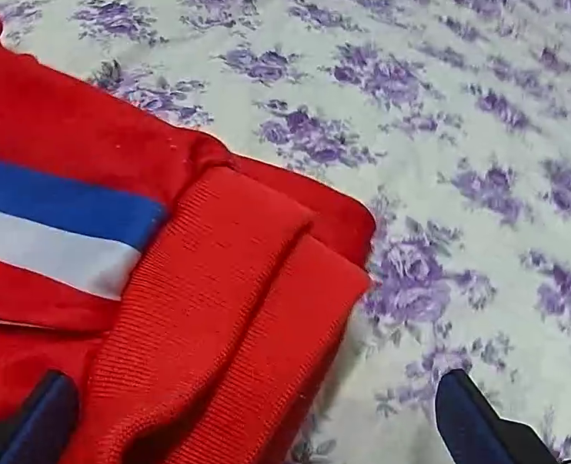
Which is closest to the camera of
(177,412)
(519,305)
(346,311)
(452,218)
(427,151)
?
(177,412)

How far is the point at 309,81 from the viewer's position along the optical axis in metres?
0.284

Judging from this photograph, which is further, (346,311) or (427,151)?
(427,151)

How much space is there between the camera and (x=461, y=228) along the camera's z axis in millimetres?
219

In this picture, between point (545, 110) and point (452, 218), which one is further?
point (545, 110)

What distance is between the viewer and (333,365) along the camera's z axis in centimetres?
16.2

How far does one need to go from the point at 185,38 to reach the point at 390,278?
8.30 inches

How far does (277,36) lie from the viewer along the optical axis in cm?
31.7

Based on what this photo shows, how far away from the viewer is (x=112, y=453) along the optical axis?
0.299 feet

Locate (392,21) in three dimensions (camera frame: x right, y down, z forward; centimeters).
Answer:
(9.7, -18.6, 38.6)

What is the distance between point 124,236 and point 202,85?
157mm

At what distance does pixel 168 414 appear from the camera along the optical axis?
0.329ft

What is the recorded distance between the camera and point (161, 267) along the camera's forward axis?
0.126 meters

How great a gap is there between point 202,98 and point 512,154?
193 mm

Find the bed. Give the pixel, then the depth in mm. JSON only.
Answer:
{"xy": [487, 152], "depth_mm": 269}

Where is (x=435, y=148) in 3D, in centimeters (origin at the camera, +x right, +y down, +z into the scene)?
(8.7, -4.8, 26.1)

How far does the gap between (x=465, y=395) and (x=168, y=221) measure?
3.66 inches

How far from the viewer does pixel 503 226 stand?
22.6 centimetres
